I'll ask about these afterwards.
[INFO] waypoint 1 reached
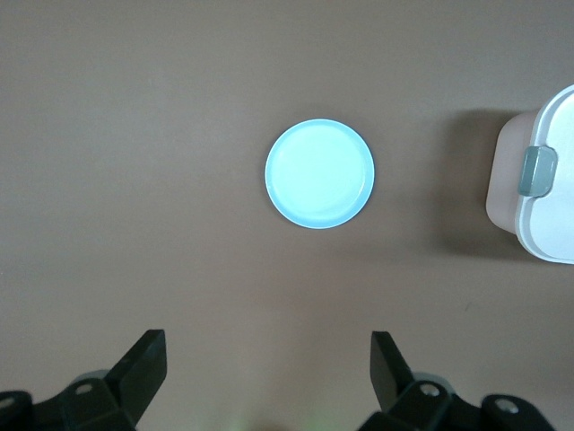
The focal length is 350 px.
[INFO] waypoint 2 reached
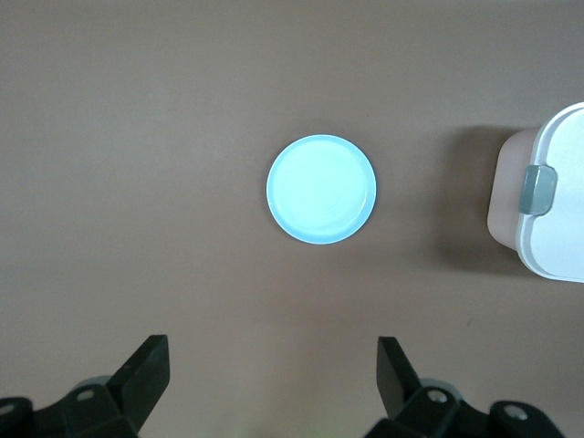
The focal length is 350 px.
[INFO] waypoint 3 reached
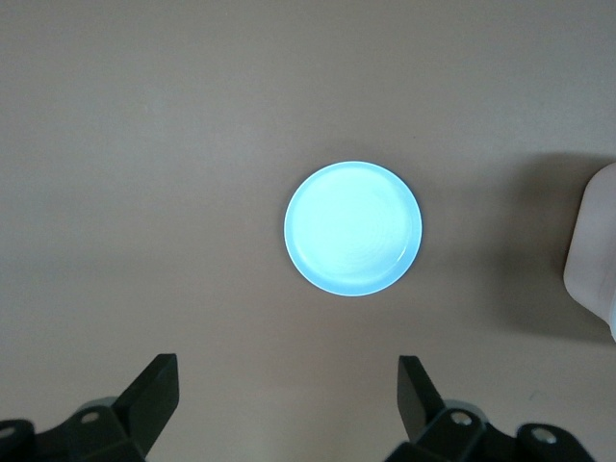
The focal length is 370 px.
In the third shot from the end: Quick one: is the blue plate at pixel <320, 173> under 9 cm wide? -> no
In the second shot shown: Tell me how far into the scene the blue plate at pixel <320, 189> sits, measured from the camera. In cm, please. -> I'd say 61.0 cm.
